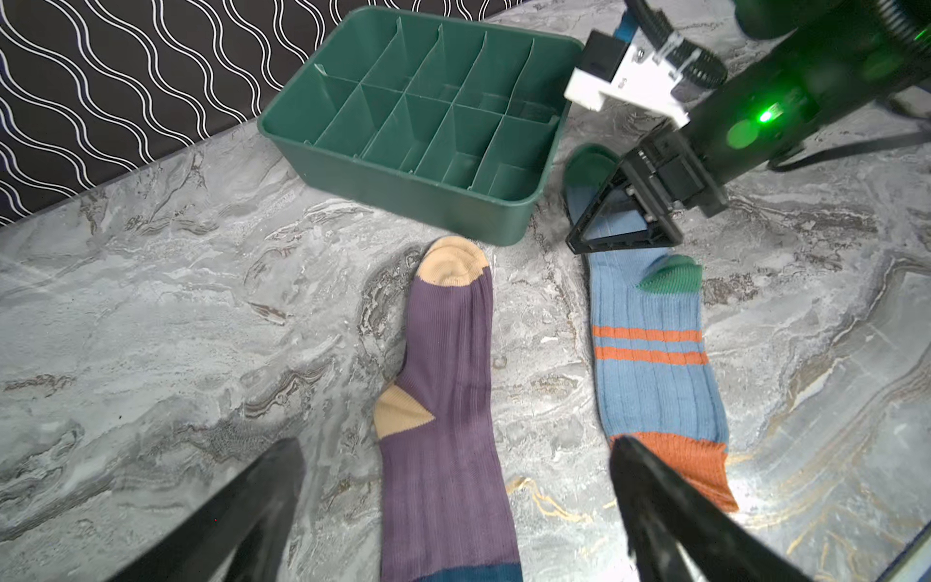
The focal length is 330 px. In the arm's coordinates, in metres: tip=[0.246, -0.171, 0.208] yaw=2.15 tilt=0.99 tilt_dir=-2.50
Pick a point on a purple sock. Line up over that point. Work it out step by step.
Purple sock: pixel (447, 534)
Spot straight below the gripper: (475, 470)
Error right in the picture ≈ -0.021 m
Error up in the picture ≈ -0.039 m
Picture right, in the arm's axes = (cos(yaw), sin(yaw)) = (cos(2.15), sin(2.15)) = (-0.547, 0.837)
Picture up, in the arm's axes = (-sin(yaw), cos(yaw)) = (-0.837, -0.547)
Move = error right × picture right + error up × picture up = -0.021 × (-0.547, 0.837) + (-0.039) × (-0.837, -0.547) = (0.044, 0.004) m
Goal = tip + move = (0.246, -0.171) + (0.044, 0.004) = (0.290, -0.167) m
Length of the move = √(0.044² + 0.004²) = 0.044 m
Lined up before the move (within 0.02 m)? 0.044 ≥ 0.02, so no
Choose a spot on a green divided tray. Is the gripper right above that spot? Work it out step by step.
Green divided tray: pixel (418, 118)
Spot straight below the gripper: (475, 470)
Error right in the picture ≈ -0.055 m
Error up in the picture ≈ 0.338 m
Picture right, in the arm's axes = (cos(yaw), sin(yaw)) = (cos(2.15), sin(2.15)) = (-0.547, 0.837)
Picture up, in the arm's axes = (-sin(yaw), cos(yaw)) = (-0.837, -0.547)
Move = error right × picture right + error up × picture up = -0.055 × (-0.547, 0.837) + 0.338 × (-0.837, -0.547) = (-0.253, -0.231) m
Goal = tip + move = (0.246, -0.171) + (-0.253, -0.231) = (-0.007, -0.402) m
Length of the move = √((-0.253)² + (-0.231)²) = 0.343 m
Lined up (within 0.02 m)? 0.343 ≥ 0.02, so no
